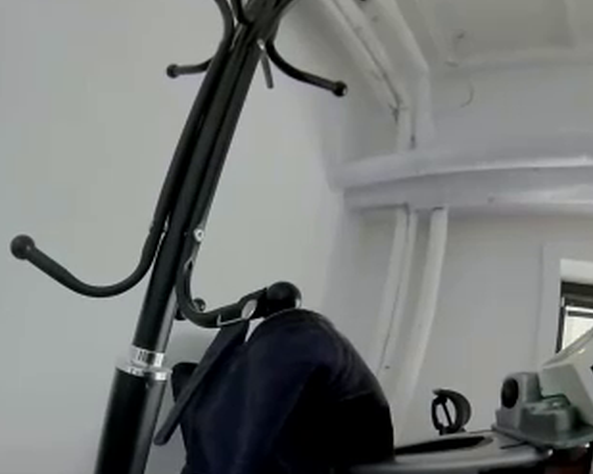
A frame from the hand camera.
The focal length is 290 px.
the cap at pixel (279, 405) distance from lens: 89 mm
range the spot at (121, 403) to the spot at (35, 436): 738 mm
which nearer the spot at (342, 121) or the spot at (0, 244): the spot at (0, 244)
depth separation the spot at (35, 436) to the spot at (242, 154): 765 mm
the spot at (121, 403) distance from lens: 183 mm
